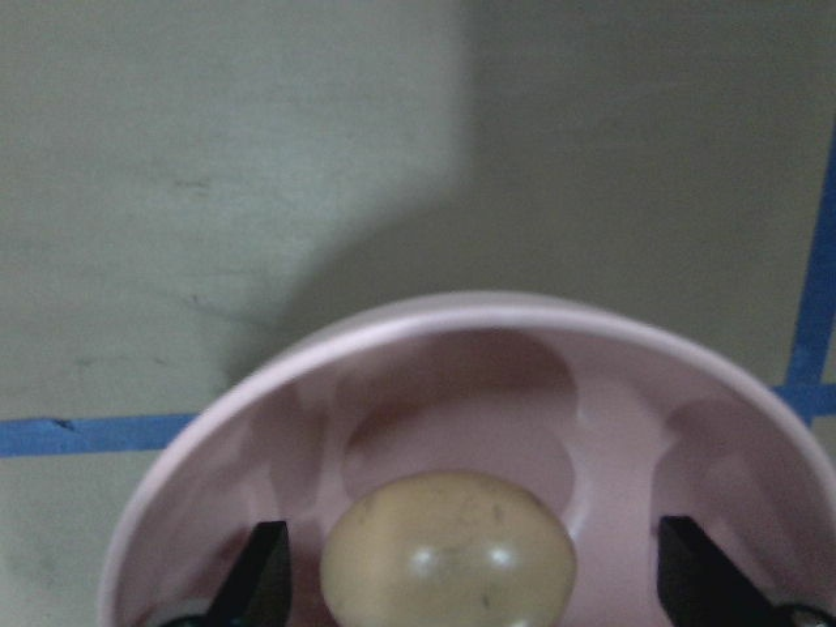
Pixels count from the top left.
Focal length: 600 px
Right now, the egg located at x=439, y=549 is 1.6in from the gripper tips.
